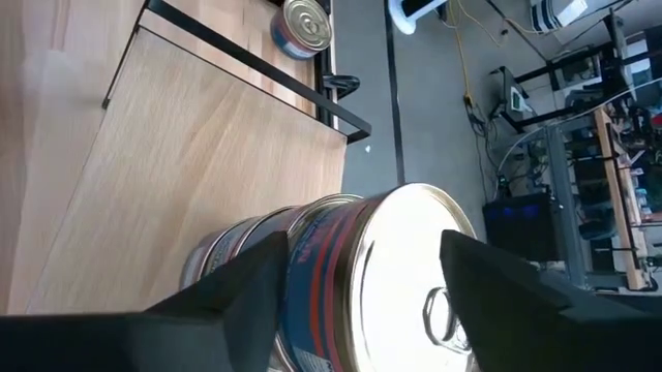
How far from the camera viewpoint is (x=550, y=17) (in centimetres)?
388.9

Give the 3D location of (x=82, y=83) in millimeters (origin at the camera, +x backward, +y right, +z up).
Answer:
(-324, -250, 101)

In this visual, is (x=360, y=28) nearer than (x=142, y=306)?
No

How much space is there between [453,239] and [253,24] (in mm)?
479

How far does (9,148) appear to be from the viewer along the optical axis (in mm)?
282

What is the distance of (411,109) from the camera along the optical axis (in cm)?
238.6

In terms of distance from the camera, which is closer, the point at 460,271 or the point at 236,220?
the point at 460,271

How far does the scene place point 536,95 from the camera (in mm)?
3510

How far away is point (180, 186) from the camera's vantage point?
8.96 inches

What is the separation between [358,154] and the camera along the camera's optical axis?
1.924 metres

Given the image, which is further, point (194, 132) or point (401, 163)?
point (401, 163)

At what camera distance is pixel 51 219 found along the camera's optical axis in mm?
291

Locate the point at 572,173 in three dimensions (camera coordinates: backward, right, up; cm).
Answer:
(-271.0, 190.9, 11.1)

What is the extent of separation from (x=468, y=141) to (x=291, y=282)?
3.018m

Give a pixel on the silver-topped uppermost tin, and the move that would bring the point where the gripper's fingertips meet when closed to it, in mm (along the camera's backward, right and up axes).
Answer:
(409,258), offset (-3, 13, -6)

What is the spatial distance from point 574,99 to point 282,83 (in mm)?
3673

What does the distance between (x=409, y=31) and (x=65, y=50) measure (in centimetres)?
262.0

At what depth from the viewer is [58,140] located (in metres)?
0.304
